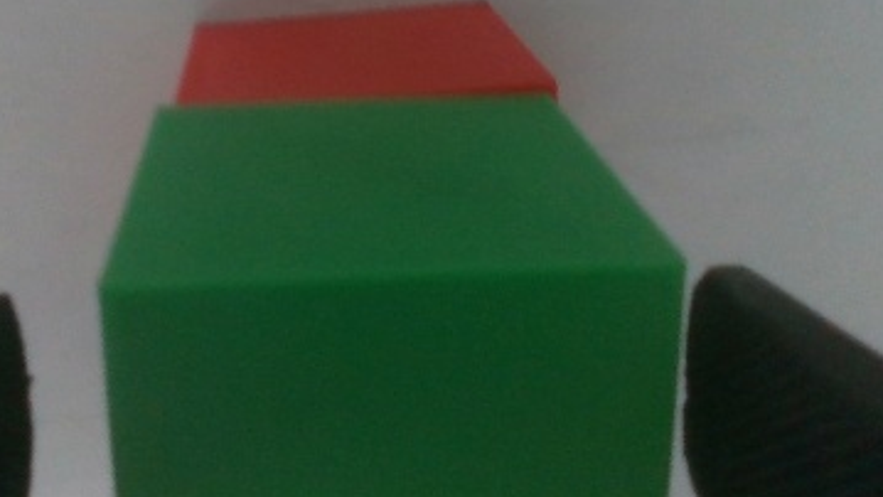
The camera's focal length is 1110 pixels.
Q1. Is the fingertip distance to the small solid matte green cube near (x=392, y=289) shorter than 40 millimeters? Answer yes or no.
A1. yes

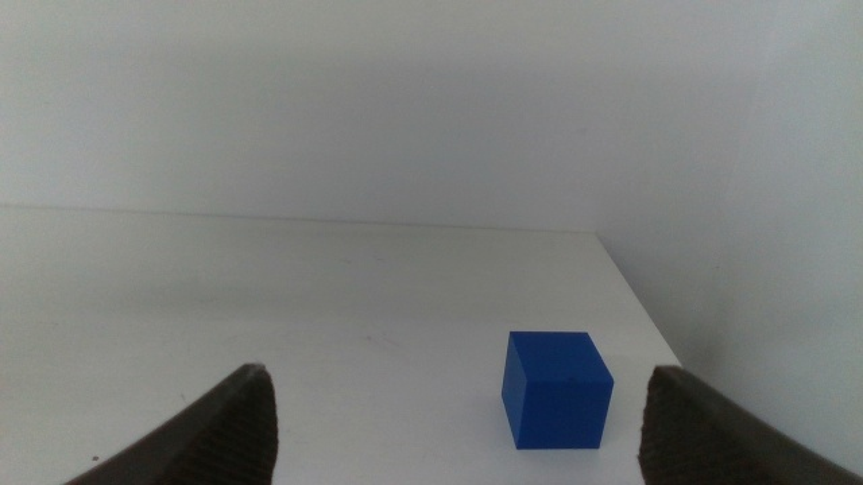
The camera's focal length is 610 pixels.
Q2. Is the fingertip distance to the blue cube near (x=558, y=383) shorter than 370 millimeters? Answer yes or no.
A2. yes

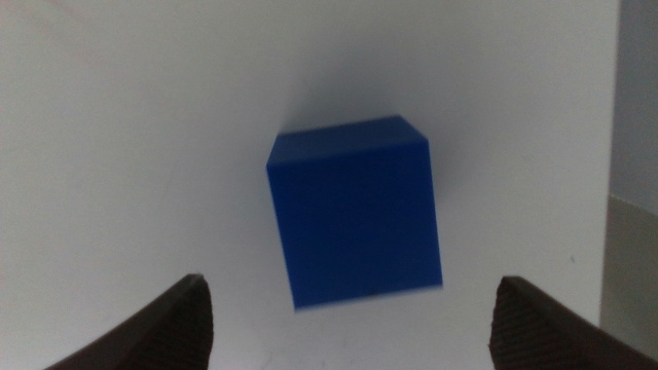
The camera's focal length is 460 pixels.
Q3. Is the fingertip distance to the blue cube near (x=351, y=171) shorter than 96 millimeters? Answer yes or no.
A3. yes

